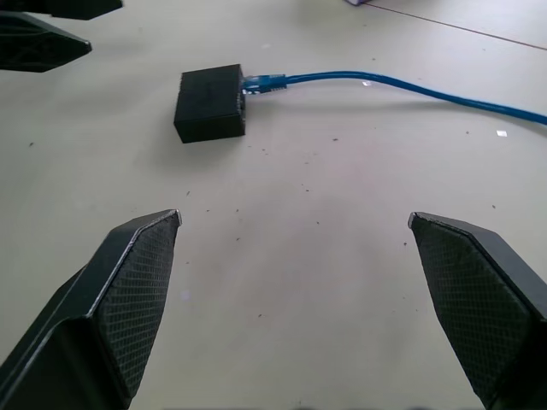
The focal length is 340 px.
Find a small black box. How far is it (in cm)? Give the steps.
Pixel: (209, 113)
Endpoints: (176, 108), (243, 99)
Span in pixels = sqrt((243 - 176)**2 + (108 - 99)**2) = 68 px
Real span ~ 4.6 cm
Depth = focal length * real span / span in pixels = 340 * 4.6 / 68 = 23.0 cm
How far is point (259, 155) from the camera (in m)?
0.224
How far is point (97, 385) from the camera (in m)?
0.061
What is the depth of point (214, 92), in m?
0.231
